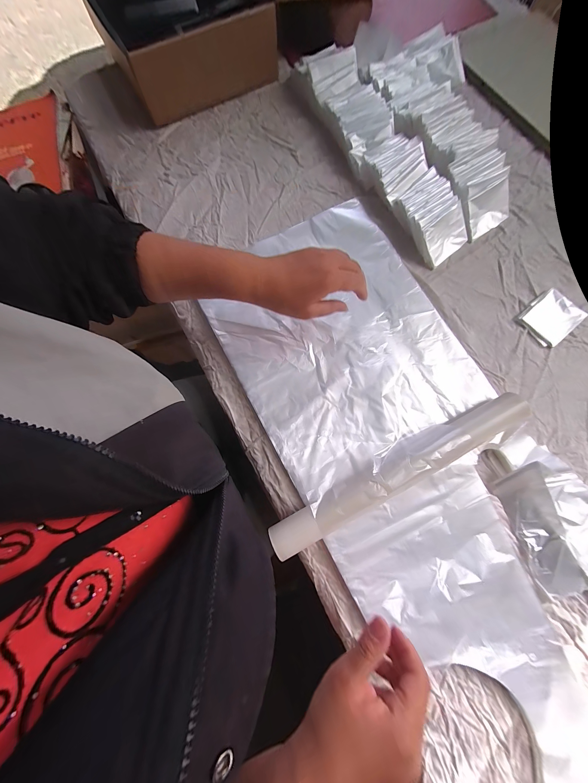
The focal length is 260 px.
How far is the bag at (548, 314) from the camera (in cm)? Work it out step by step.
Edge pixels: (533, 336), (570, 300)
Actual size ~ 8.0 cm
Apparent size = sqrt((570 - 533)**2 + (336 - 300)**2) = 52 px
Depth = focal length * actual size / apparent size = 260 * 8.0 / 52 = 40.0 cm
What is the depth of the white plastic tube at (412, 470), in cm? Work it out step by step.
Edge pixels: (270, 541), (522, 399)
Actual size ~ 37.0 cm
Apparent size = sqrt((522 - 270)**2 + (541 - 399)**2) = 289 px
Depth = focal length * actual size / apparent size = 260 * 37.0 / 289 = 33.3 cm
